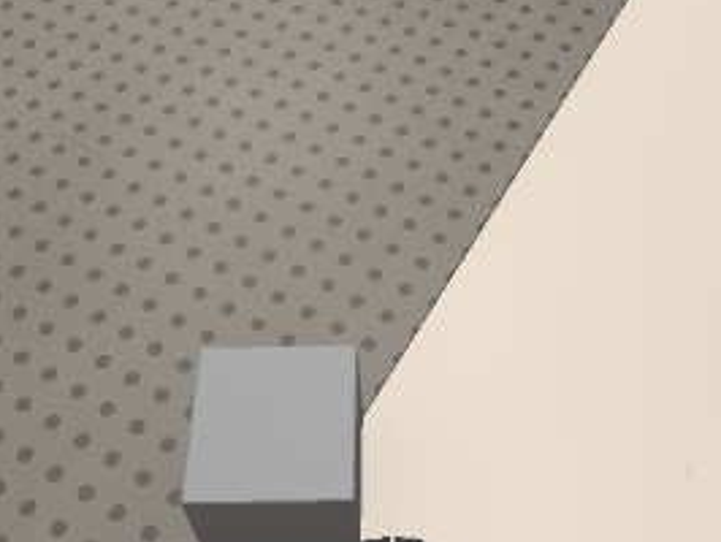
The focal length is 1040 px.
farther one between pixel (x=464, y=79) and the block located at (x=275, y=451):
pixel (x=464, y=79)
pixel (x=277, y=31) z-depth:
28.6 cm
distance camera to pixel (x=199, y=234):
25.2 cm
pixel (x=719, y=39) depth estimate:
28.1 cm
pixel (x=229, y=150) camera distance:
26.5 cm
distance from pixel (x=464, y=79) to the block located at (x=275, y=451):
12.5 cm
